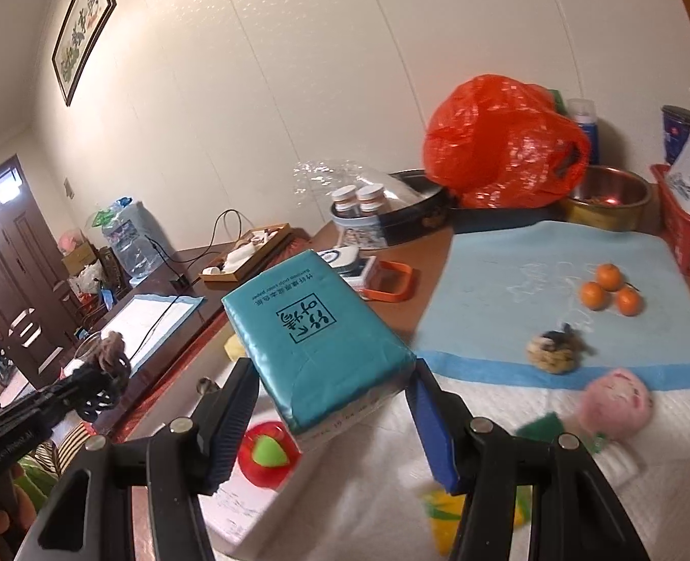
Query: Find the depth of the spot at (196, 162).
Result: 106.7 cm.
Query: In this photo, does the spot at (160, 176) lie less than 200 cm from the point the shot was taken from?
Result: Yes.
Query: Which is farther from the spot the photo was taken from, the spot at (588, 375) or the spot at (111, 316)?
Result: The spot at (111, 316).
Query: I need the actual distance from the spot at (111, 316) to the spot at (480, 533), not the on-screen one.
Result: 144.2 cm.
